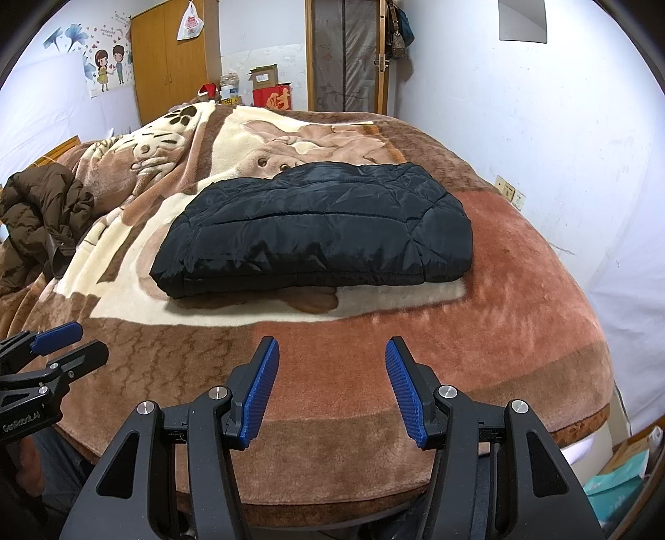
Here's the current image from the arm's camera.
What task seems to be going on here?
Folding a piece of padded clothing.
How far is the dark quilted jacket at (316, 233) from where the picture was taken? Measure in m. Roughly is fine. Answer in a sentence.
That's 0.31 metres.
is the point at (435, 365) more distant from the lens than the point at (222, 430)
Yes.
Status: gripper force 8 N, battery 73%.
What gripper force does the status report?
8 N.
How far does the point at (364, 418) sit from the dark quilted jacket at (316, 233)? Measure in m. Roughly is fine. Tell me briefly.
Somewhere around 0.22 metres.
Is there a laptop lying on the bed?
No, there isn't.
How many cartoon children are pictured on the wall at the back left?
There are two cartoon children on the wall.
